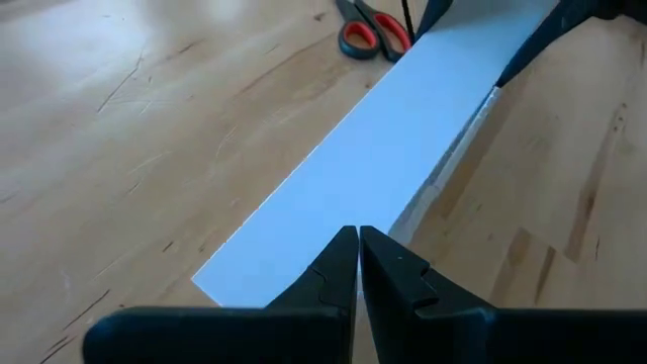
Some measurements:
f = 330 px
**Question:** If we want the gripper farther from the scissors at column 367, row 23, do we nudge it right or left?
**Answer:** Left

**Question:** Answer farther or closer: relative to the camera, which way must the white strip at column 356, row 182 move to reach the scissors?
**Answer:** Farther

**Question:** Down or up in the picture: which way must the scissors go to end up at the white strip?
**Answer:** Down

